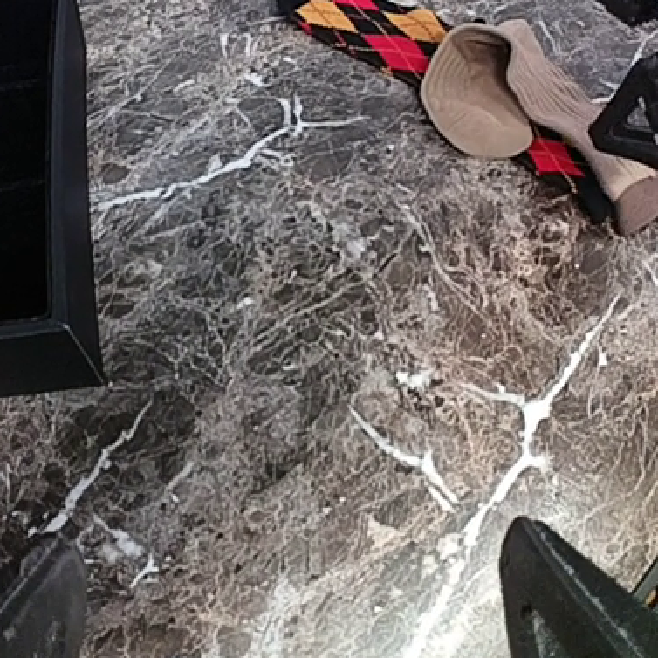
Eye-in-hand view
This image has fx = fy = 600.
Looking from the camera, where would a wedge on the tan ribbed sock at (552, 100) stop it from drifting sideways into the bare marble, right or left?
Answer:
left
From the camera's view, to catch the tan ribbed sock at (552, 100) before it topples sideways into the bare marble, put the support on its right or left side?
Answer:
left
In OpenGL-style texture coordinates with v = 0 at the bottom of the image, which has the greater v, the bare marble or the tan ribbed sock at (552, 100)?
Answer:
the tan ribbed sock
